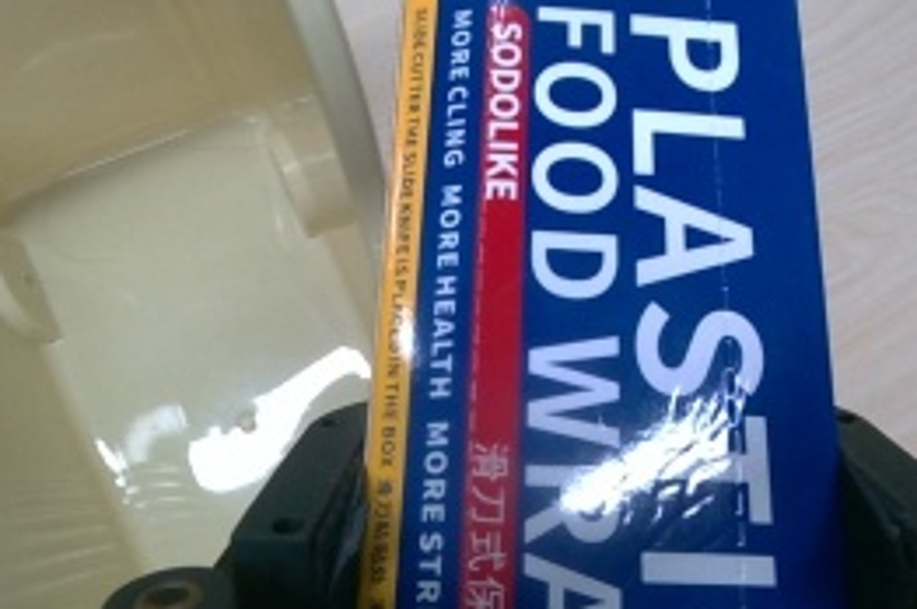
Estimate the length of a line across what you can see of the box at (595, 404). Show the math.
True size ~ 5.4 cm
Endpoints: (372, 404), (831, 404)
Size in pixels = 831 - 372 = 459 px
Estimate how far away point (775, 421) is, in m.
0.089
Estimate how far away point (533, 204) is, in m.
0.095
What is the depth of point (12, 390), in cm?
30.5
